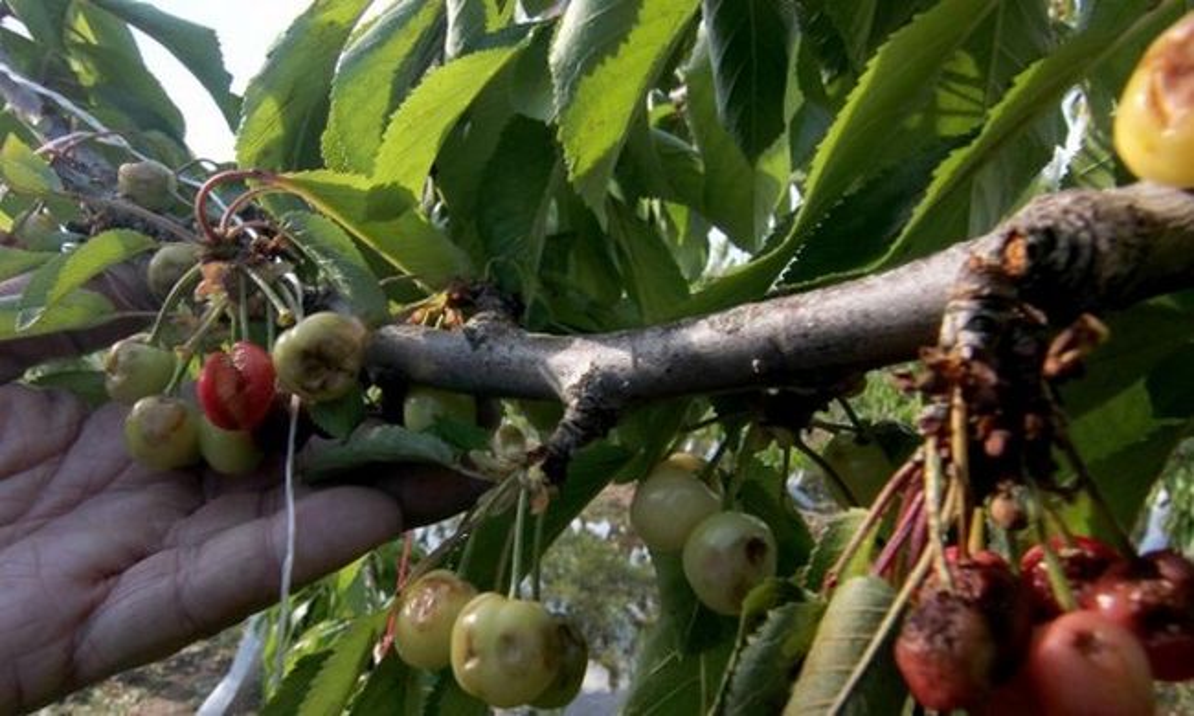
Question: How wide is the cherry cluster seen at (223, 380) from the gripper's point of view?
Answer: 5.3 cm

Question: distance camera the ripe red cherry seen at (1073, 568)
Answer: 27.2 cm

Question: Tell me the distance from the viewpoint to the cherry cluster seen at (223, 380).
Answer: 39.0 cm

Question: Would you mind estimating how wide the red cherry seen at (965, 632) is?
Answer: 2.1 cm

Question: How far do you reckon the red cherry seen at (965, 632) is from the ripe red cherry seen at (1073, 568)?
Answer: 3.0 cm

